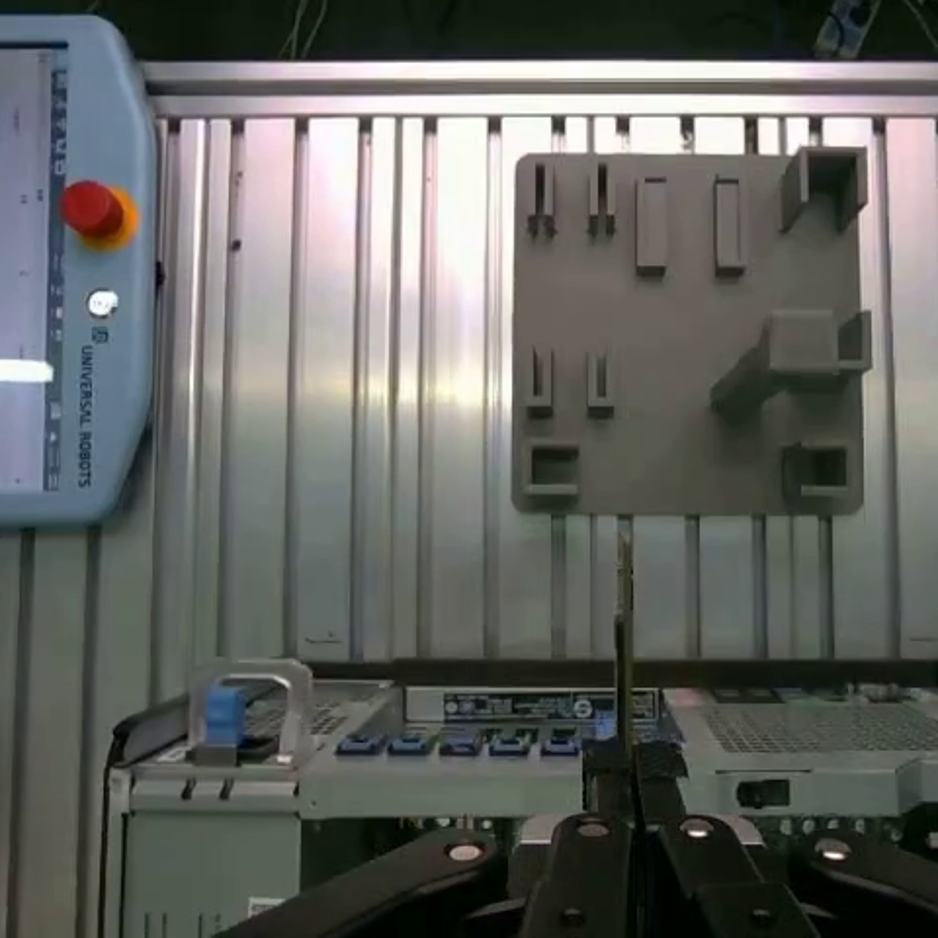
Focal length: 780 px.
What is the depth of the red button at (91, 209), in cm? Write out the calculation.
Physical span ≈ 3.0 cm
Opposite edges: (91, 182), (91, 237)
Apparent span = 237 − 182 = 55 px
Depth = focal length × physical span ÷ apparent span = 780 × 3.0 ÷ 55 = 42.5 cm
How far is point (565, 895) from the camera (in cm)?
9.3
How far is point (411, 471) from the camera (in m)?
0.463
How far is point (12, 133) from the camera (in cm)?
44.3
